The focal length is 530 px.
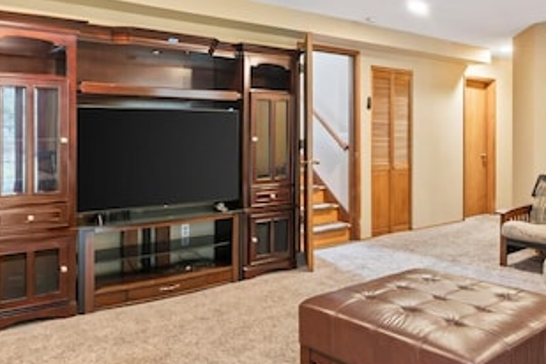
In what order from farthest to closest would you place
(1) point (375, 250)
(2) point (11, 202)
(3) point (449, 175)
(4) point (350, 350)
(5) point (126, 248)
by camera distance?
(3) point (449, 175)
(1) point (375, 250)
(5) point (126, 248)
(2) point (11, 202)
(4) point (350, 350)

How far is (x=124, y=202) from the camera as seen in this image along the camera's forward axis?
4.08 m

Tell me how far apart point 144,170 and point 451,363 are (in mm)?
2792

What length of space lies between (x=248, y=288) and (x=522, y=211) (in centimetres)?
272

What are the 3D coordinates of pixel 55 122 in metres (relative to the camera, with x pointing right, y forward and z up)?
(-1.44, 3.73, 0.41)

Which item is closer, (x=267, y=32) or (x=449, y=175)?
(x=267, y=32)

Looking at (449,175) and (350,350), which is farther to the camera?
(449,175)

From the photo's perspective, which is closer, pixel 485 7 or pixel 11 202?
pixel 11 202

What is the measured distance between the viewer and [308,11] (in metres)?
4.96

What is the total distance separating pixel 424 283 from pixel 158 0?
9.55ft

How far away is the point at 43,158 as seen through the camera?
3728 mm

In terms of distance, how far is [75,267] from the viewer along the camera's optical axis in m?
3.86

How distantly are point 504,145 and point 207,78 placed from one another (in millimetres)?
5237

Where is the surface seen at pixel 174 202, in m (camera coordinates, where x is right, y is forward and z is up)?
(-0.75, 4.29, -0.14)

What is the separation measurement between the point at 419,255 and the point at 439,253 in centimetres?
22

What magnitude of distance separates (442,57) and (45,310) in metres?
5.27

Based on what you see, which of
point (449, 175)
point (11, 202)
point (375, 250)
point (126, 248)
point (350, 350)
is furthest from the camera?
point (449, 175)

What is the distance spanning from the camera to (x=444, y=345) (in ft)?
6.92

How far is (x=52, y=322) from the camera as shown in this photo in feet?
12.4

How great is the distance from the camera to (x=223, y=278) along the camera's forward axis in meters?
4.53

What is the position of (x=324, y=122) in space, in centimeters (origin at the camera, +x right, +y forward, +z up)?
(66, 653, 75)

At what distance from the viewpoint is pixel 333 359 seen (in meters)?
2.58

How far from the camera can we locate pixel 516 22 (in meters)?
5.21
